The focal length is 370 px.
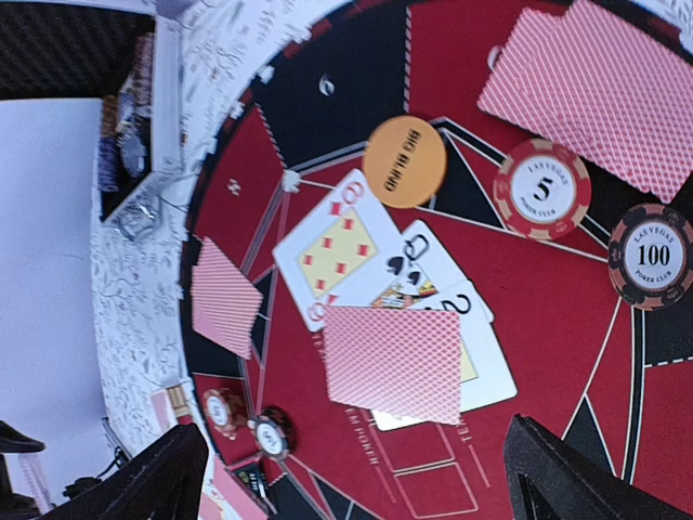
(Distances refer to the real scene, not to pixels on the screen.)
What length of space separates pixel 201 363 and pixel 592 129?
0.351m

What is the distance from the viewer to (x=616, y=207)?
5.05 inches

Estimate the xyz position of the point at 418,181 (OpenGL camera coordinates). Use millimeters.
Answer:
(35, 39, -181)

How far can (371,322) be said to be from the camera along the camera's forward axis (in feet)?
0.679

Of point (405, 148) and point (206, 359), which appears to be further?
point (206, 359)

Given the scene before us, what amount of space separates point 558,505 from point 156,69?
1.427ft

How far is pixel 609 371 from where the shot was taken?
0.431 feet

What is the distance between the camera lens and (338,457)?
0.229 meters

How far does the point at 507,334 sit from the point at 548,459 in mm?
95

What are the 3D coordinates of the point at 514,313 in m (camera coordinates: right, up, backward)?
(0.077, -0.026, -0.159)

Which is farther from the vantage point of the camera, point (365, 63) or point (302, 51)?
point (302, 51)

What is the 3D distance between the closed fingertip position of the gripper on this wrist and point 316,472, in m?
0.185

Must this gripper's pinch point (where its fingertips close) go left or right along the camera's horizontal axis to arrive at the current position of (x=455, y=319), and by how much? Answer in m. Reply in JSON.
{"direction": "right", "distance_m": 0.051}

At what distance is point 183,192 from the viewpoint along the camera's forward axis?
0.334 m

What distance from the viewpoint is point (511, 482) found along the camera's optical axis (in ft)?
0.296

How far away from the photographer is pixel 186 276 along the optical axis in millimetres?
332

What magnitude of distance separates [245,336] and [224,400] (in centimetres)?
5.8

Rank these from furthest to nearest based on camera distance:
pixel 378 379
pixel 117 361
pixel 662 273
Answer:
pixel 117 361, pixel 378 379, pixel 662 273

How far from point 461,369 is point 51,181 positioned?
0.757 metres

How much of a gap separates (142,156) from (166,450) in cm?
38.2

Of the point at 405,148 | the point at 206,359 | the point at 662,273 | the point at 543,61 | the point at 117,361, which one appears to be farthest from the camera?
the point at 117,361

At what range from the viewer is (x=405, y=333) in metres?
0.194

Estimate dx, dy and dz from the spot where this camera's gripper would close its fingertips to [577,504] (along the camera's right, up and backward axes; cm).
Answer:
(4.8, 0.0, 3.7)

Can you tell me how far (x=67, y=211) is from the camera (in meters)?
0.580

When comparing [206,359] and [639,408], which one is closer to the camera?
[639,408]

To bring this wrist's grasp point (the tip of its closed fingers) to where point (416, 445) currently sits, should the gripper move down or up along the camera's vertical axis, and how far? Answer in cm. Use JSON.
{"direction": "down", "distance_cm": 5.6}

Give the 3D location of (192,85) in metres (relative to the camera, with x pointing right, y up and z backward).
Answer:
(-0.160, 0.177, -0.327)
